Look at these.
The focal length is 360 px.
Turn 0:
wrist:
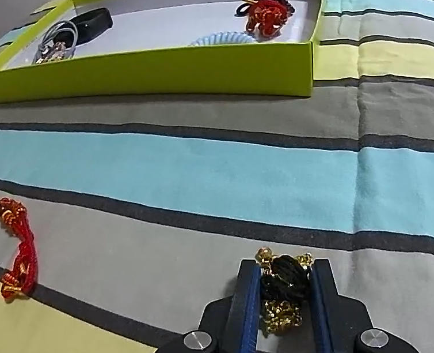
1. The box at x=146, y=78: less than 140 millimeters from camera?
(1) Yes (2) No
(2)
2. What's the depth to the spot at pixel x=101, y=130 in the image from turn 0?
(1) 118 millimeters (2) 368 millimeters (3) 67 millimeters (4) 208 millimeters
(4)
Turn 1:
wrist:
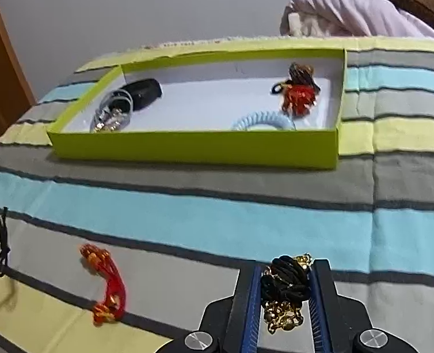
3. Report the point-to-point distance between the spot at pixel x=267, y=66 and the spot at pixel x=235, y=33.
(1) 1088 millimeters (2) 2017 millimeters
(1)
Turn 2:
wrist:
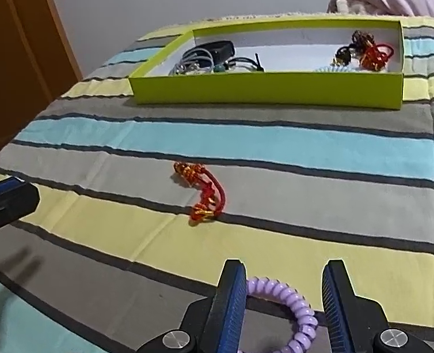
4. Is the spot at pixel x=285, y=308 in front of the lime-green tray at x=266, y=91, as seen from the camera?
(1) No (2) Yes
(2)
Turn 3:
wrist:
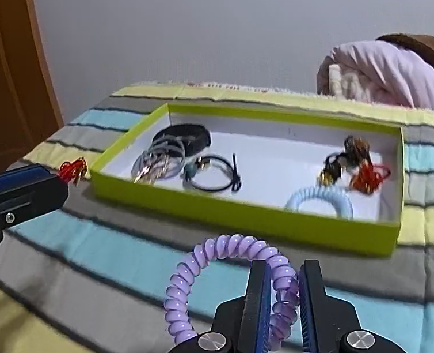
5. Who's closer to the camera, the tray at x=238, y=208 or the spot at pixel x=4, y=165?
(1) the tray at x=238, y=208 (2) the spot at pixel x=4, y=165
(1)
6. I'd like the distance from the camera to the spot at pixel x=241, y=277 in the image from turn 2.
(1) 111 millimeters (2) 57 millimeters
(1)
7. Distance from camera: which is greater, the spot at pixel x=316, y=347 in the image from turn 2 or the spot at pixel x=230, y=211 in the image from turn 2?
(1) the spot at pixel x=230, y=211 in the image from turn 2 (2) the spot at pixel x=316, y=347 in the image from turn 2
(1)
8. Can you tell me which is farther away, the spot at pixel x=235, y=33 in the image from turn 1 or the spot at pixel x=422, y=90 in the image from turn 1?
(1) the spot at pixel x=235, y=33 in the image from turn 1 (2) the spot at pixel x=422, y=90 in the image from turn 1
(1)
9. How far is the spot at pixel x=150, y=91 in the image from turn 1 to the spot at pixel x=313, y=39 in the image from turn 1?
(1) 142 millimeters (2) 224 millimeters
(2)
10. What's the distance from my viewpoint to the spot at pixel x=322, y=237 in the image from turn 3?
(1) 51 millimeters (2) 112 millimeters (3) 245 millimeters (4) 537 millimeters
(3)
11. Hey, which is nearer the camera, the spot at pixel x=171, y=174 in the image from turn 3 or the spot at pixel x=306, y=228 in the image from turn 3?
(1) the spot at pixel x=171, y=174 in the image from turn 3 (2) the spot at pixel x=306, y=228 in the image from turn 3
(2)
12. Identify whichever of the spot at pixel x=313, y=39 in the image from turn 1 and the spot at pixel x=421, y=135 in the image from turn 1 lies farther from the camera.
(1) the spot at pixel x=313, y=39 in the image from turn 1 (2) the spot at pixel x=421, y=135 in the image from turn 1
(1)
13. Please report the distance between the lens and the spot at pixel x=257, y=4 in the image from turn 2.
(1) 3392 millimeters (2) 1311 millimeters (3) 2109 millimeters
(2)
